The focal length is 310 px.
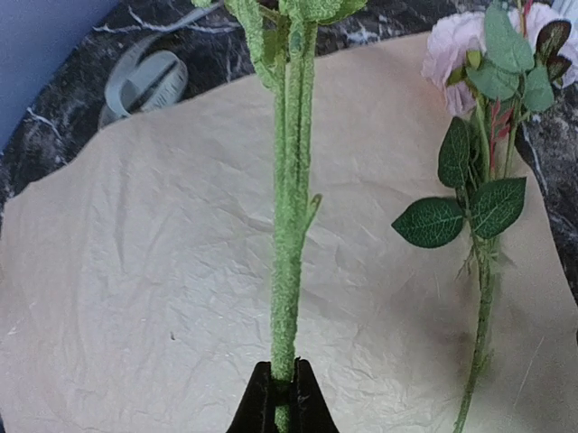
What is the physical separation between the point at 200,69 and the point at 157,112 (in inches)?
2.26

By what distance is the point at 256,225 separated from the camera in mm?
203

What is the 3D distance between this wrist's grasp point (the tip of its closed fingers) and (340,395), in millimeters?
94

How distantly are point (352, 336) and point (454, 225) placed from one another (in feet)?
0.288

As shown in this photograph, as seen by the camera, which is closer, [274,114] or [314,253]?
[314,253]

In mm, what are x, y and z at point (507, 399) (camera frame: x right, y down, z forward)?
(140, 113, 133)

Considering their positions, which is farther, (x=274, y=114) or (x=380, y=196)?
(x=274, y=114)

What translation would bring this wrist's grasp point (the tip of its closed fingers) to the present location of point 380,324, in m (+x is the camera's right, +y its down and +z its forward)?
(0.058, 0.011, 0.074)

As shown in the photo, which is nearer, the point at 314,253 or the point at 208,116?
the point at 314,253

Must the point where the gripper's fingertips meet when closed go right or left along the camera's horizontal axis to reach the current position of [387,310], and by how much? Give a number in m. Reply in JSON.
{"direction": "right", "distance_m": 0.062}

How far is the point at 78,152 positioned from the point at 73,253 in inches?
4.38

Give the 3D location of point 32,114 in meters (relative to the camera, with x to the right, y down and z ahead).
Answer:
(-0.367, -0.153, 0.339)

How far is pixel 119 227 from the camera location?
0.750 feet

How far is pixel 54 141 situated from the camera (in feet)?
0.979

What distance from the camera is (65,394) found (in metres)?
0.207

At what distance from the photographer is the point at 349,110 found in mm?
209

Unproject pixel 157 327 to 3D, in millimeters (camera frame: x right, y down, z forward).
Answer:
(-88, 79, 201)

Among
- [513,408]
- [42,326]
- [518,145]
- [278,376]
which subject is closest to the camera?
[278,376]

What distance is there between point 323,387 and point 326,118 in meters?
0.179

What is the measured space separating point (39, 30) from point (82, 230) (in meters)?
0.377

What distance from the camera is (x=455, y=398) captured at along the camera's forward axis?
0.468 ft

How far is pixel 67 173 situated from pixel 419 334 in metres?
0.345

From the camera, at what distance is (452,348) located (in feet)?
0.499

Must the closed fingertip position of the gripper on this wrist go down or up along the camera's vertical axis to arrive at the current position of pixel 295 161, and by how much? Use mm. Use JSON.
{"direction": "up", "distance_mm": 66}

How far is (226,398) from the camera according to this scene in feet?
0.581

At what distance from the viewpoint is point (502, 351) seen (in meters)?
0.142

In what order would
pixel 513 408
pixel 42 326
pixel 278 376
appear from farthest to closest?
1. pixel 42 326
2. pixel 513 408
3. pixel 278 376
